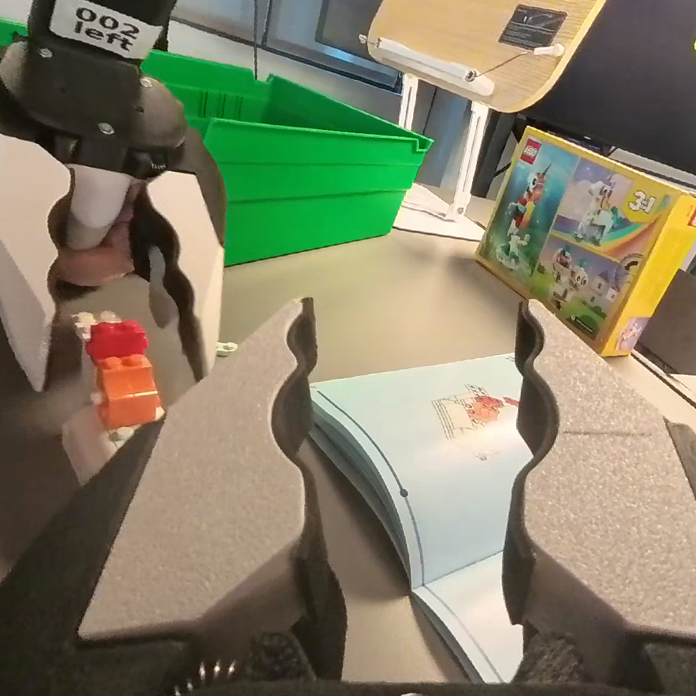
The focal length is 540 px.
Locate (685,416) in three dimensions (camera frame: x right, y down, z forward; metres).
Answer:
(0.256, 0.052, 0.379)

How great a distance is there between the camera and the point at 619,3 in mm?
1509

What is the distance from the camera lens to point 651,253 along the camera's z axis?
39.0cm

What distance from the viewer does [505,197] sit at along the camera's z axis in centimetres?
53.4

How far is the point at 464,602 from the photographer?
0.194 m

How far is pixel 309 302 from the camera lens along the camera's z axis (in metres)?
0.143

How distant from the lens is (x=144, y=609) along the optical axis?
6.8 centimetres

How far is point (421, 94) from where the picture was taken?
2.958m

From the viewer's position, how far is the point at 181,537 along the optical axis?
7.6 centimetres

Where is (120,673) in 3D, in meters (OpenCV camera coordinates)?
(-0.024, 0.035, 0.062)

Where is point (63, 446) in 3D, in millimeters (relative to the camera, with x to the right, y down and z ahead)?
(-104, 37, 221)

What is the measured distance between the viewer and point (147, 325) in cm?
31.2
